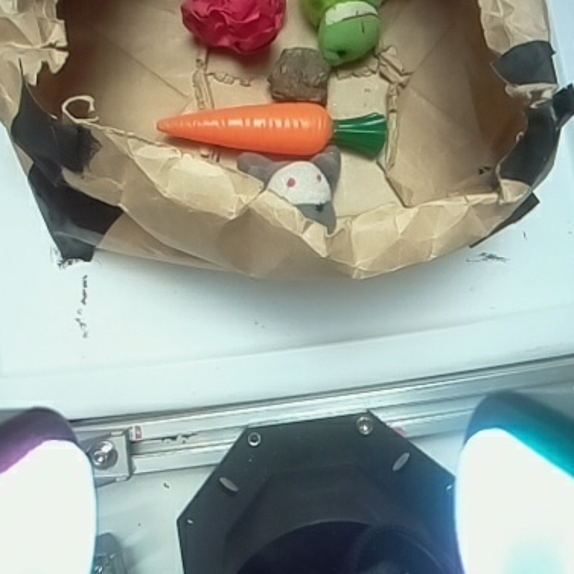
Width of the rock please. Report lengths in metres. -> 0.032
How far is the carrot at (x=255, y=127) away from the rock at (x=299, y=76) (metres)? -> 0.038
